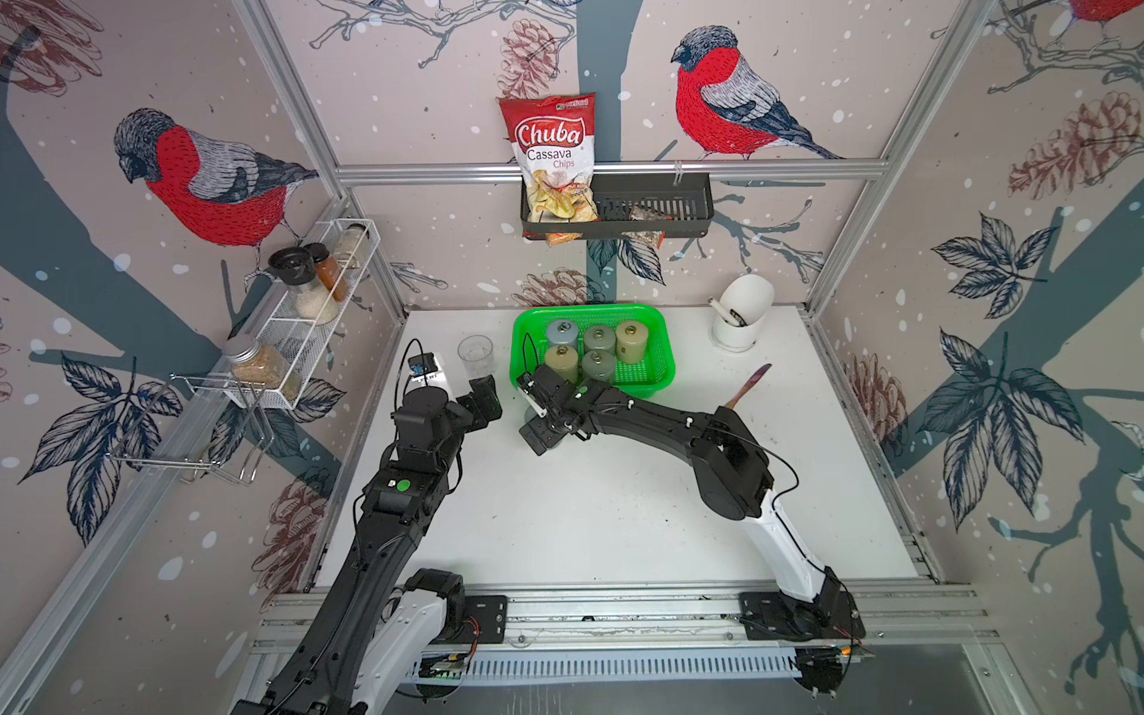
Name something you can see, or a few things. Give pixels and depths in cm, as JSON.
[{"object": "white utensil handle", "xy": [727, 316], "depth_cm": 106.1}, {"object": "aluminium base rail", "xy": [621, 617], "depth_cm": 75.7}, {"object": "black lid spice jar", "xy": [295, 267], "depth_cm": 68.9}, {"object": "pale spice jar", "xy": [348, 241], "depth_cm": 87.5}, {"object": "white wire spice rack", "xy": [271, 366], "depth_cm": 62.3}, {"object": "wire hanging rack", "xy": [247, 384], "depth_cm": 60.8}]
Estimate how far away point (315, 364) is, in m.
0.72
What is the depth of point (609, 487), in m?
0.90
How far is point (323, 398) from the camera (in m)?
0.93
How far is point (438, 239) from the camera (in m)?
1.12
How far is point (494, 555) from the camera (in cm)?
85.7
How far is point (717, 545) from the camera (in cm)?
83.5
